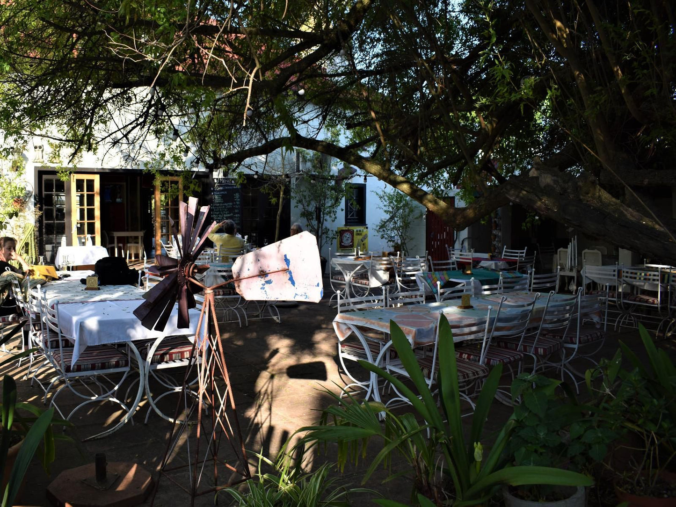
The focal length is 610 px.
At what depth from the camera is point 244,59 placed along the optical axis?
18.2 feet

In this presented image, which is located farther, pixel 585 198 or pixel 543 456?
pixel 585 198

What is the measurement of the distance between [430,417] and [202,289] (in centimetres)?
123

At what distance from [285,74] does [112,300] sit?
223cm

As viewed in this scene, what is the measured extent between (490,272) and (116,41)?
5.10 m

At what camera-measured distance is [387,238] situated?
51.9 feet

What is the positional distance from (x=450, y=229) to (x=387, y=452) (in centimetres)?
1472

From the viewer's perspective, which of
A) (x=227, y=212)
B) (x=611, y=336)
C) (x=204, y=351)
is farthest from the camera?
(x=227, y=212)

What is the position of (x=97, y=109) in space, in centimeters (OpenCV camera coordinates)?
(-252, -150, 636)

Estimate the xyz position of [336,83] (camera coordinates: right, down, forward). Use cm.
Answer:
(-2, -192, 688)

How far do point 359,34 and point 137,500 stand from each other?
503 centimetres

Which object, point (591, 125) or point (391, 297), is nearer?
point (591, 125)

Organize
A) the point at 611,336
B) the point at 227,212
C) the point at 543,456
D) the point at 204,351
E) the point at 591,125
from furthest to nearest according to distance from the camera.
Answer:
the point at 227,212, the point at 611,336, the point at 591,125, the point at 204,351, the point at 543,456

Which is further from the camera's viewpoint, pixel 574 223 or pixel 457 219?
pixel 457 219

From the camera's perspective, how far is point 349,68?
645 cm

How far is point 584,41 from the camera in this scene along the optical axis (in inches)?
205

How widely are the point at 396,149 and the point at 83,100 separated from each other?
331cm

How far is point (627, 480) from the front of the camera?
2.47 m

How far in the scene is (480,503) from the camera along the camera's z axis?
2211 mm

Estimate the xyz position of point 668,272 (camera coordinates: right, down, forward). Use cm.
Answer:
(395, 23, 727)

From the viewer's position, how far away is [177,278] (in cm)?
289

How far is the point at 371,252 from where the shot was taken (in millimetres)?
11070

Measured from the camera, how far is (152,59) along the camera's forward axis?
14.7 feet
